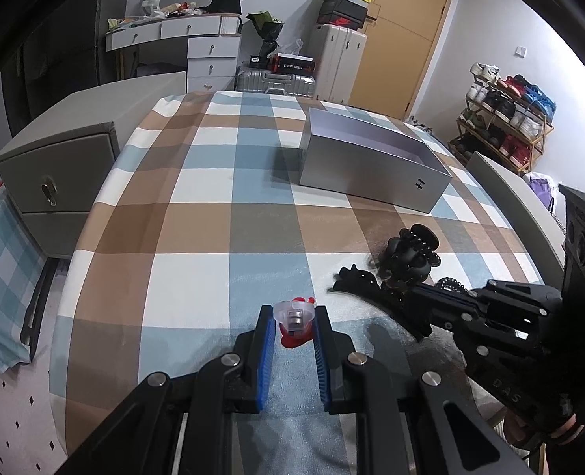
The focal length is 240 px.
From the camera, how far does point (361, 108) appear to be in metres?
2.106

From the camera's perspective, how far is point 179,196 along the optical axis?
224 millimetres

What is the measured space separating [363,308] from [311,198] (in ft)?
0.422

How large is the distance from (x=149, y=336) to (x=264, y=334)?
0.097 meters

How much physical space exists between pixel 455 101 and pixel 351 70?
1.067m

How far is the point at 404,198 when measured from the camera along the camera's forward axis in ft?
0.897

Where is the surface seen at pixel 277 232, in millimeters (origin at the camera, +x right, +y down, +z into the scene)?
(-13, -5, 215)

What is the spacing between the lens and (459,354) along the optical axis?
15.9cm

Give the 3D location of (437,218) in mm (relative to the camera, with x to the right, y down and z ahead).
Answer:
(197, -28, 288)

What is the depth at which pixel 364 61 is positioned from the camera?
170.6 centimetres

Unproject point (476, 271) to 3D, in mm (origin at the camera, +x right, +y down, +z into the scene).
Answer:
(229, 37, 236)

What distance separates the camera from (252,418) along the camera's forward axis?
0.112 m

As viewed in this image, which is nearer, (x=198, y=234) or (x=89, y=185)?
(x=198, y=234)

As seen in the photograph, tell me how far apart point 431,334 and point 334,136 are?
27.2cm

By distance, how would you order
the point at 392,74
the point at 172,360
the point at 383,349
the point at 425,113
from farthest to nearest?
the point at 425,113
the point at 392,74
the point at 383,349
the point at 172,360

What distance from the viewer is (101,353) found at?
0.112 m

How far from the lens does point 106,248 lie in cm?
16.7

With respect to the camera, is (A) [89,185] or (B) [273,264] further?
(A) [89,185]

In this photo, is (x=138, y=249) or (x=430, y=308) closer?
(x=430, y=308)

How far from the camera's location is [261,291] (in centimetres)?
17.3

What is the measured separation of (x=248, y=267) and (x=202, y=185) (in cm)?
11.4

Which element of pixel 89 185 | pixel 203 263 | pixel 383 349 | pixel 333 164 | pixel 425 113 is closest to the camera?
pixel 383 349

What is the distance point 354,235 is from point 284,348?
131mm
